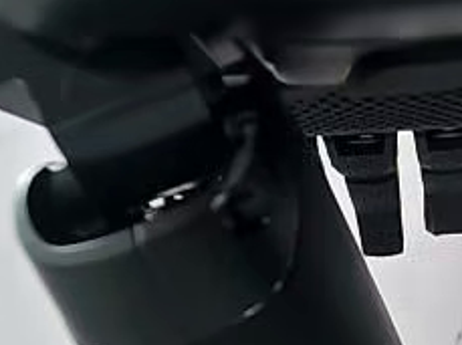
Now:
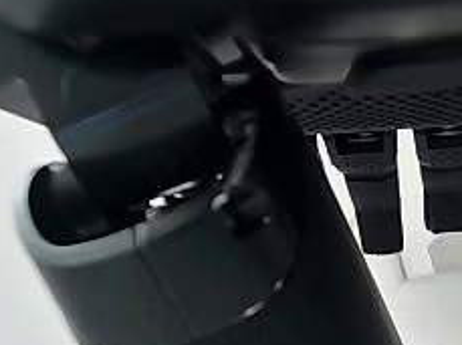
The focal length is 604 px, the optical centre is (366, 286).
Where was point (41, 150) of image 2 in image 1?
hidden
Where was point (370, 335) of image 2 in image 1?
on the gripper
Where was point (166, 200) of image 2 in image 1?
on the gripper
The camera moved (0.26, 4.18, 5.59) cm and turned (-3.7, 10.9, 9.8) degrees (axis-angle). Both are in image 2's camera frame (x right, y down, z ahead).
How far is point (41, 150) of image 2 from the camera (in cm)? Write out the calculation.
Match in image 1: hidden, so can't triangulate
Estimated depth ~ 48.4 cm
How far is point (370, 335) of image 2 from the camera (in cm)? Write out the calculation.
Match in image 1: it moves with the camera, so can't triangulate
Estimated depth ~ 7.3 cm
